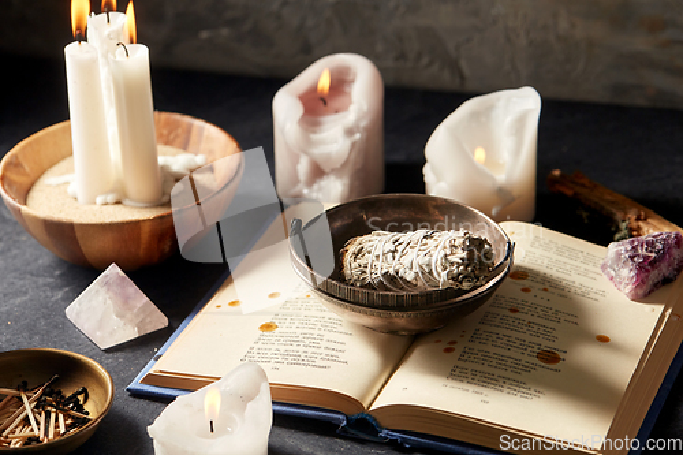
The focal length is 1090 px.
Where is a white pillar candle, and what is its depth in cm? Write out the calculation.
Location: (135, 125)
Edge pixels: (129, 6), (144, 204)
Size in pixels = √((144 - 129)² + (204 - 6)²) = 199 px
Real size ≈ 14.0 cm
Distance from the camera = focal length × real size / size in pixels = 1090 × 14.0 / 199 = 76.7 cm
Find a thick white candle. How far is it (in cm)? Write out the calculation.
Location: (107, 47)
Edge pixels: (104, 14), (118, 174)
Size in pixels = √((118 - 104)² + (174 - 14)²) = 161 px
Real size ≈ 11.1 cm
Distance from the camera = focal length × real size / size in pixels = 1090 × 11.1 / 161 = 75.1 cm
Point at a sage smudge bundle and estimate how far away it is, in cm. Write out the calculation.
Location: (417, 260)
Edge pixels: (342, 261), (492, 258)
Size in pixels = √((492 - 342)² + (261 - 258)²) = 150 px
Real size ≈ 9.1 cm
Distance from the camera = focal length × real size / size in pixels = 1090 × 9.1 / 150 = 66.1 cm
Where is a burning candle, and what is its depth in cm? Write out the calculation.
Location: (331, 131)
Edge pixels: (318, 200), (343, 53)
Size in pixels = √((343 - 318)² + (200 - 53)²) = 149 px
Real size ≈ 11.7 cm
Distance from the camera = focal length × real size / size in pixels = 1090 × 11.7 / 149 = 85.6 cm
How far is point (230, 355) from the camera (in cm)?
68.9
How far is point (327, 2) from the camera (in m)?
1.11
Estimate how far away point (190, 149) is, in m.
0.87
